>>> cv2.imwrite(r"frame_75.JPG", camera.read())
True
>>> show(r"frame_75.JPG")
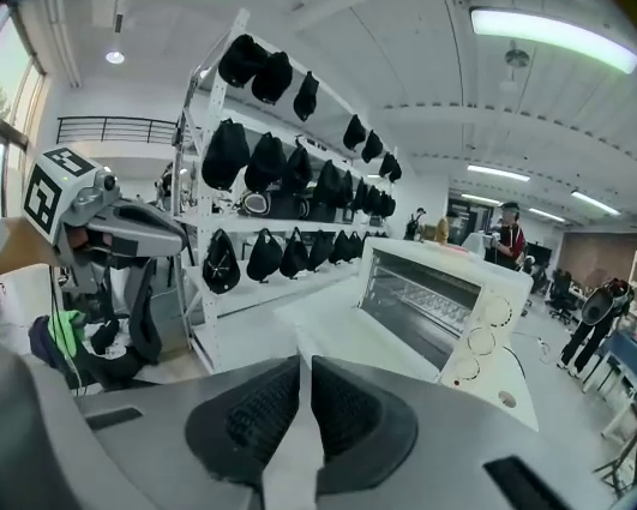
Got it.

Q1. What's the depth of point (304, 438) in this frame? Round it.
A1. Roughly 68 centimetres.

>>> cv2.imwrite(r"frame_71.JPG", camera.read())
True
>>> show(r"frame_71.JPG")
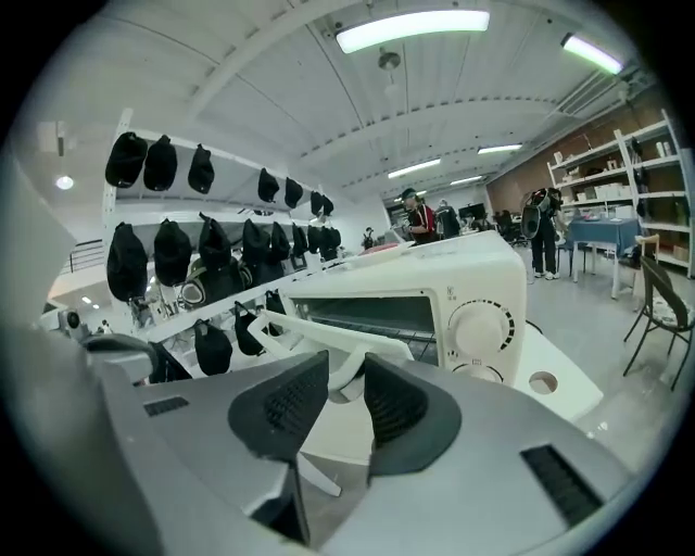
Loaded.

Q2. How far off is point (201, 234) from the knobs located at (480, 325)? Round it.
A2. About 93 centimetres, straight-line.

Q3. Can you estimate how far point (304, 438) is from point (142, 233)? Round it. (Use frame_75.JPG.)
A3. About 112 centimetres, straight-line.

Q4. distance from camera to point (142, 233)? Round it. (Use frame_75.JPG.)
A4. Approximately 14 centimetres.

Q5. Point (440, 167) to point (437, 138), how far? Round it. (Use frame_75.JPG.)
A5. About 158 centimetres.

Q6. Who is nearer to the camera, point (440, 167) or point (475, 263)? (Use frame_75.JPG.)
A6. Looks like point (475, 263).

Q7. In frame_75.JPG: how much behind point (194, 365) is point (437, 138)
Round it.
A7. Roughly 187 centimetres farther from the camera.

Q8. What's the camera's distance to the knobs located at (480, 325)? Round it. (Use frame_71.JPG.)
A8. Close to 11 centimetres.

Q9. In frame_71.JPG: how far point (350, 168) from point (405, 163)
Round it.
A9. The distance is about 150 centimetres.

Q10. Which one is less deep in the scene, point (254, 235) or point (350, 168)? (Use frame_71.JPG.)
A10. Going with point (254, 235).

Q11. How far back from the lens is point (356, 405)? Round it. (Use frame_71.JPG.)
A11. I'd say 29 centimetres.

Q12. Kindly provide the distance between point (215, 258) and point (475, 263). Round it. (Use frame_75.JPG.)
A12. Roughly 79 centimetres.

